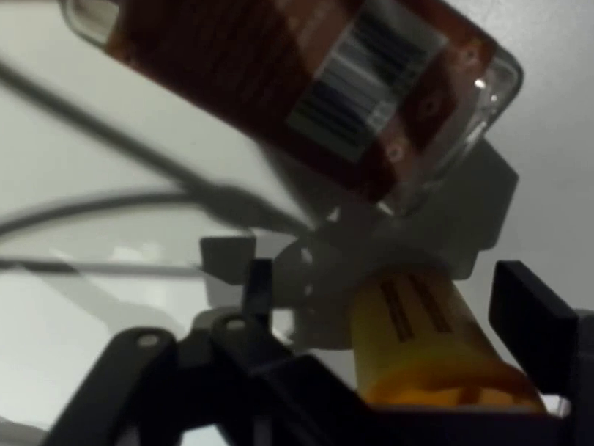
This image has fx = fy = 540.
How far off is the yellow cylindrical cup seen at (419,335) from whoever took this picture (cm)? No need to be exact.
That's 14 cm.

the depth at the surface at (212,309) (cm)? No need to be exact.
Depth: 19 cm.

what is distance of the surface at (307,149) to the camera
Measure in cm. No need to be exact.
It's roughly 11 cm from the lens.

